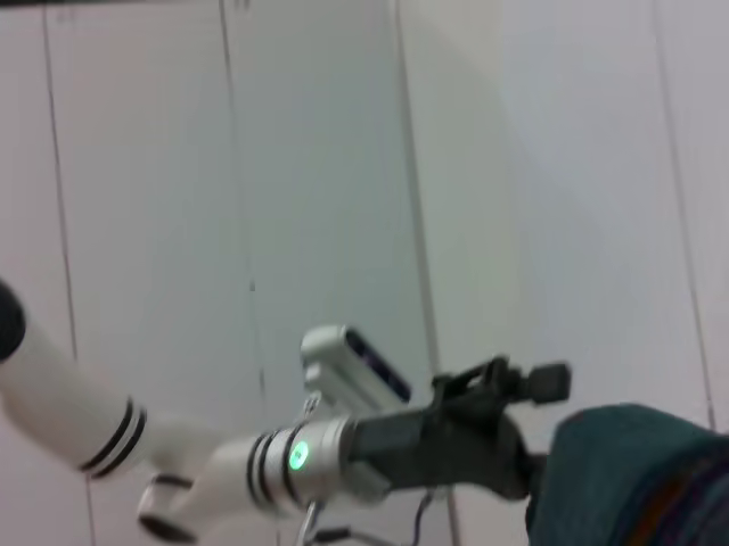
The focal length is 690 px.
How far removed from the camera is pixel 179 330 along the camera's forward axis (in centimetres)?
141.5

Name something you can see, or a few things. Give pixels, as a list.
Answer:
- bag (638, 479)

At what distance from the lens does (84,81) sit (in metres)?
1.42

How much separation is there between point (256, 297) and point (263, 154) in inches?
11.80

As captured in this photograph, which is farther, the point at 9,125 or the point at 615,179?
the point at 9,125

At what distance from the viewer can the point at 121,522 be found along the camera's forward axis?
139.0cm

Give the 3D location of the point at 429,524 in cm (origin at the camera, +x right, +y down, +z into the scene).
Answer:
(12.0, 52.1, 144.3)

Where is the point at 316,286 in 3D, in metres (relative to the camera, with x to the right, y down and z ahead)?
(-0.117, 0.023, 1.436)

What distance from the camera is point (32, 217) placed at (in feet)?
4.61

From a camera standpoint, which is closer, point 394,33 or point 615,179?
point 615,179

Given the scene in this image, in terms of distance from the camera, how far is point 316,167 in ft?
4.74

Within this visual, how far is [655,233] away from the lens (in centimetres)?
69.2

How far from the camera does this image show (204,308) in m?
1.42

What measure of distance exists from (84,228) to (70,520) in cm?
58.4

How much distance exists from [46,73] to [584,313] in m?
1.18

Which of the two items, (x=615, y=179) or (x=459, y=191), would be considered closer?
(x=615, y=179)

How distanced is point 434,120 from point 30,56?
0.84 metres

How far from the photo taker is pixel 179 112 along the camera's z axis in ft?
4.70
